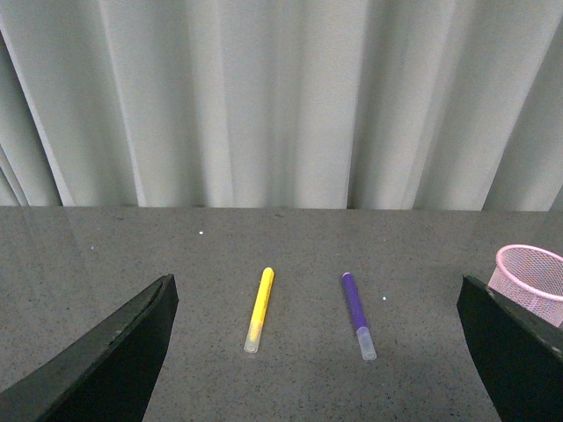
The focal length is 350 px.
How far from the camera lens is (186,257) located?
535 mm

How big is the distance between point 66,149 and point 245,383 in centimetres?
48.7

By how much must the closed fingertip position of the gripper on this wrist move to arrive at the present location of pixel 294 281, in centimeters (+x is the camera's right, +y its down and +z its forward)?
(0.9, 7.1, 39.3)

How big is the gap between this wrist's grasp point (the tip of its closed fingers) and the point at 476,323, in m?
0.04

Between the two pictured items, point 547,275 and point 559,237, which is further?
point 559,237

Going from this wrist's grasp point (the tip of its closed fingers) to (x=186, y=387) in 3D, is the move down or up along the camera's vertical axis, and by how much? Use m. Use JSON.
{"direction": "down", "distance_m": 0.154}

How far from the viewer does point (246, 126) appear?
22.48 inches

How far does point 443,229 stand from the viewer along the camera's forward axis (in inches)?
24.61

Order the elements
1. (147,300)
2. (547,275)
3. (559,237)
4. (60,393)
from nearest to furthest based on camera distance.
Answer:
(60,393)
(147,300)
(547,275)
(559,237)

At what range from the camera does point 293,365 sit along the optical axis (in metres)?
0.38

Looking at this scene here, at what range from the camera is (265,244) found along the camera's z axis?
22.24 inches

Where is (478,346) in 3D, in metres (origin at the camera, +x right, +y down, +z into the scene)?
(0.051, 0.034, 0.091)

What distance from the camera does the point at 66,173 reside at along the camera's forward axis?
1.981 feet

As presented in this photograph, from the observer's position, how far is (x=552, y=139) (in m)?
0.63

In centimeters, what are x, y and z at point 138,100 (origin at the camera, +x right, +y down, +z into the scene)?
(-22.3, -18.0, 54.5)

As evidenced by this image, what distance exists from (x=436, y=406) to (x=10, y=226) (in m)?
0.68

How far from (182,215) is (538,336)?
0.61m

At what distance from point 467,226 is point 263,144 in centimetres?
39.6

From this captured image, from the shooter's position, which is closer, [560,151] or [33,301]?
[33,301]

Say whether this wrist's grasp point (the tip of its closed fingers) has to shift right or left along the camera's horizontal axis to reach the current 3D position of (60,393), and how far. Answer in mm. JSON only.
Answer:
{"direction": "left", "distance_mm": 46}

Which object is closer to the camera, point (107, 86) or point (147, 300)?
point (147, 300)

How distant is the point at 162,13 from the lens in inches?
19.50

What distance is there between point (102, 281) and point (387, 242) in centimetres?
43.8

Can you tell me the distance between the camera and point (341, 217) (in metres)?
0.64

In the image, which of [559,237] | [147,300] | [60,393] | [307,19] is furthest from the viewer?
[559,237]

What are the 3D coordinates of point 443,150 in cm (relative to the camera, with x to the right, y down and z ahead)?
(30.9, -12.5, 66.5)

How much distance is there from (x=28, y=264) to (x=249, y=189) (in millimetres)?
359
